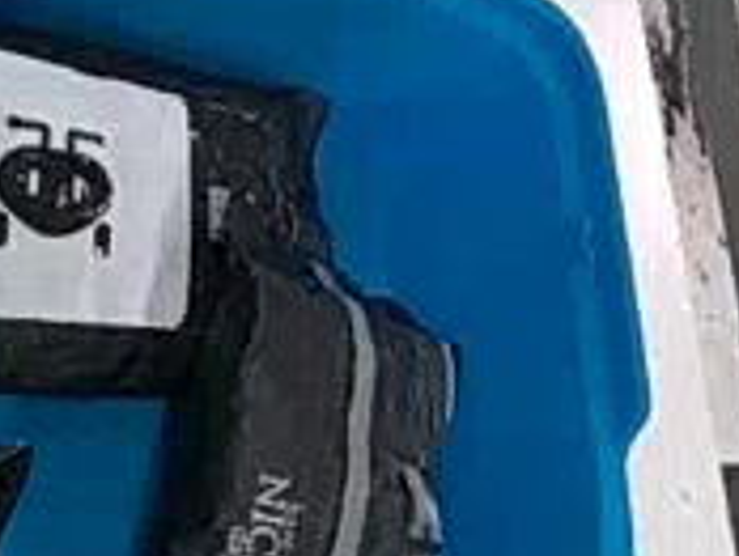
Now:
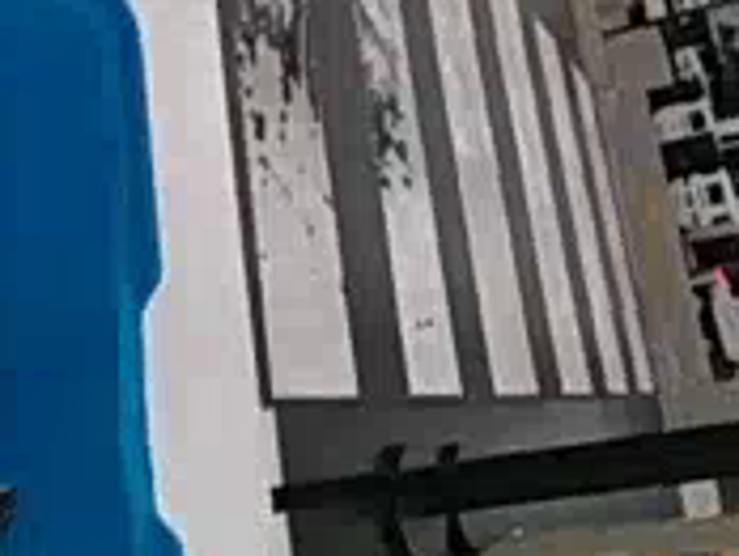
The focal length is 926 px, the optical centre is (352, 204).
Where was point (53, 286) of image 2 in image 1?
[511, 417]
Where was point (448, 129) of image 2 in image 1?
out of view
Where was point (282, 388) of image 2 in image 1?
hidden
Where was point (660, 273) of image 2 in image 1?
out of view
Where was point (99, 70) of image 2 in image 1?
[559, 131]
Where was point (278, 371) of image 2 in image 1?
hidden
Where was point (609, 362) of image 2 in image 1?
out of view
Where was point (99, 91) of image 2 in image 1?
[561, 159]
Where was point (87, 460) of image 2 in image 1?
out of view
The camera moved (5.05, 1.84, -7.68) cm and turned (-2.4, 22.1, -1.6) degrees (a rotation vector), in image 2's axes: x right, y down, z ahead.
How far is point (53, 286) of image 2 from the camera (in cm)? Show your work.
Same point in image 1: (511, 417)
Lens distortion: small
Corrected for the turn = (511, 417) rotated by (2.4, -22.1, 1.6) degrees = (144, 377)
Parallax in x = 144 - 53 = 91 px
Pixels from centre = 144 - 352 = -208 px
Depth = (focal length × move right - pixels from centre × move ahead) / parallax = (926 × 5.05 - (-208) × (-7.68)) / 91 = (4676.3 - 1597.44) / 91 = 3078.86 / 91 = 33.8 cm
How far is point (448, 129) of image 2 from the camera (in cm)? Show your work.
Same point in image 1: out of view, so can't triangulate
Estimated depth ≈ 341.3 cm
